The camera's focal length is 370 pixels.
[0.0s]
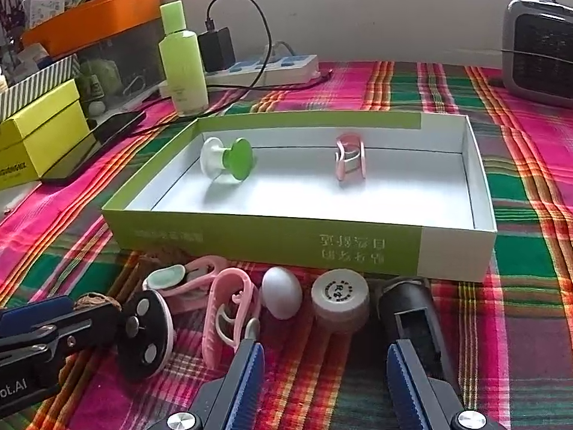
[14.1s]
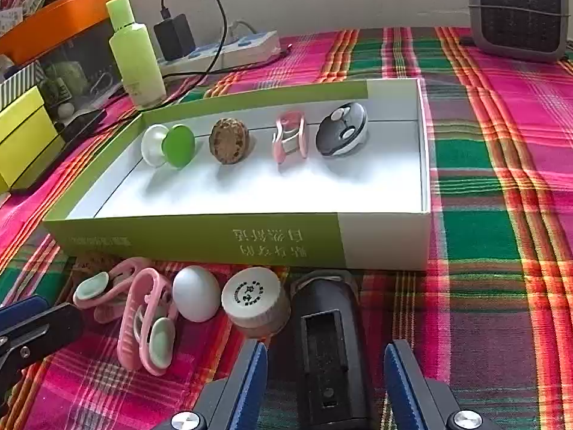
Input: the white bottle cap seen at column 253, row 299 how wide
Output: approx. 0.031 metres
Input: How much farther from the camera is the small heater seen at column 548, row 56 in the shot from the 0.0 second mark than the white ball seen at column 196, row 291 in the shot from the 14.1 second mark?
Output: 0.176 metres
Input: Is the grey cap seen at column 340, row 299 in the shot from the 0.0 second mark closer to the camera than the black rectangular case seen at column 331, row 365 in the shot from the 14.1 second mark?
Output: no
